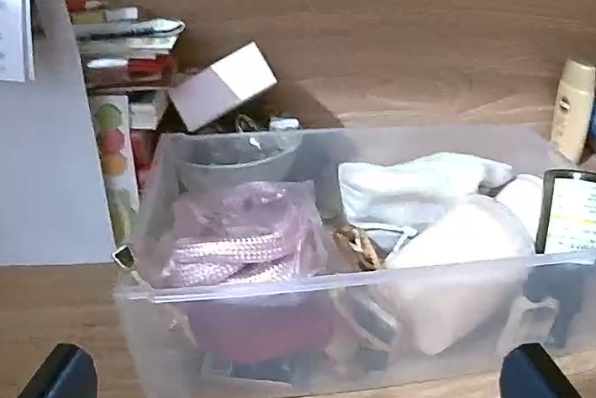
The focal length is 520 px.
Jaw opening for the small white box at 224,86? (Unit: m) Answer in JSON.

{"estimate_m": 0.036}

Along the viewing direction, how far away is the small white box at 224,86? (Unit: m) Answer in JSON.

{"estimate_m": 0.348}

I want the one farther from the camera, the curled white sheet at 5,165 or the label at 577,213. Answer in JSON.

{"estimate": "curled white sheet"}

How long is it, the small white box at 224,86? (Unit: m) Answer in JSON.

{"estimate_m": 0.071}

